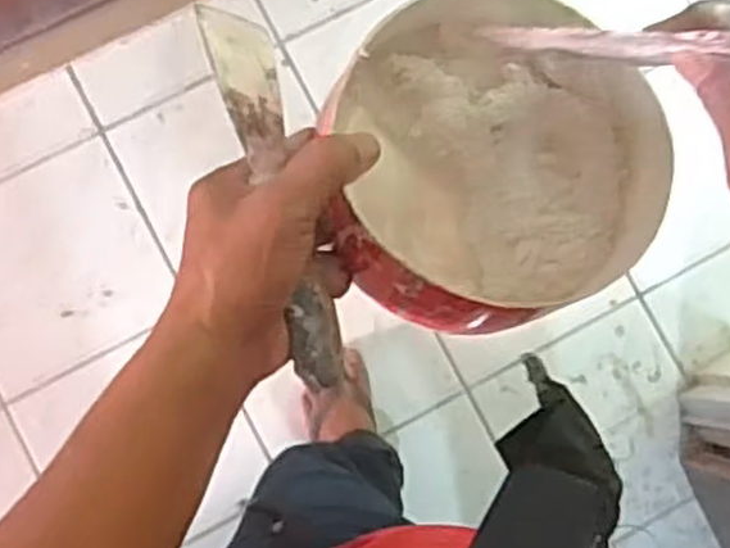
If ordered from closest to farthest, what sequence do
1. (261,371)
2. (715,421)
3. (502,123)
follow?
1. (261,371)
2. (502,123)
3. (715,421)

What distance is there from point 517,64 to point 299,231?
17.0cm

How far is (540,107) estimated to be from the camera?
19.72 inches

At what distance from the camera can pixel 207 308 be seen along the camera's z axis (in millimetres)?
408

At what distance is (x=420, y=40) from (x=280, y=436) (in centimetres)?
90.9

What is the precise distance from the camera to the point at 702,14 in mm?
375

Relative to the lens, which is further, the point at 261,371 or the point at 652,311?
the point at 652,311

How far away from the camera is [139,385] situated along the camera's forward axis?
0.405 m

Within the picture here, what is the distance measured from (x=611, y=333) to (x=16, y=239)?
86.7cm

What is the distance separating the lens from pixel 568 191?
0.507 meters

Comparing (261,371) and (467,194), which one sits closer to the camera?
(261,371)

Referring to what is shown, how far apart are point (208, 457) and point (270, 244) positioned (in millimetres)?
101

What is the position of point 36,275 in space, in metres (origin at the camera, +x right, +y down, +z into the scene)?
(-0.469, 0.002, 1.398)

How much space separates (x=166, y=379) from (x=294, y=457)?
541 millimetres

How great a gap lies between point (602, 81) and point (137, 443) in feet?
0.993

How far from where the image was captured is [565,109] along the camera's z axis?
502mm

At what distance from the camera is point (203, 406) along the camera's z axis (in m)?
0.411

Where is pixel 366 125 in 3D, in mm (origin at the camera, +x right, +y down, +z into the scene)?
(1, -80, 508)

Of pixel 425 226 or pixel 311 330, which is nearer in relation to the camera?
pixel 311 330

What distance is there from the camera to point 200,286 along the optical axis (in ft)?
1.355

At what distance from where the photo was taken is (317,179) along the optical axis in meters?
0.412

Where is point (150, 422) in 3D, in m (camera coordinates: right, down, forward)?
(-0.088, 0.062, 0.400)

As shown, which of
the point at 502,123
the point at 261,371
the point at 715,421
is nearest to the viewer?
the point at 261,371
